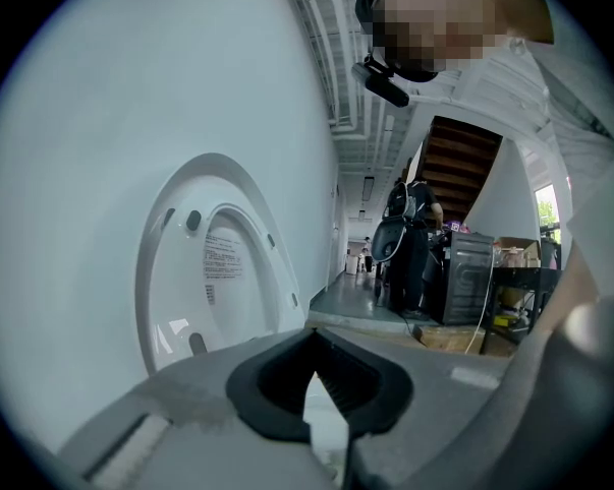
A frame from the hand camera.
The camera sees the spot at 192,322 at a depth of 14.8 cm.
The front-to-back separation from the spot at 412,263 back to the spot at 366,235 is 379.2 cm.
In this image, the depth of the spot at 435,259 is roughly 118.6 cm.
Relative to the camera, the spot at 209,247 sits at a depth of 28.2 cm.
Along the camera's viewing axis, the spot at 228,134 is 37.5 cm out.
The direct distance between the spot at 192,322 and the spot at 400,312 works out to 162.7 cm.
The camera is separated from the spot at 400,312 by 126.7 cm.
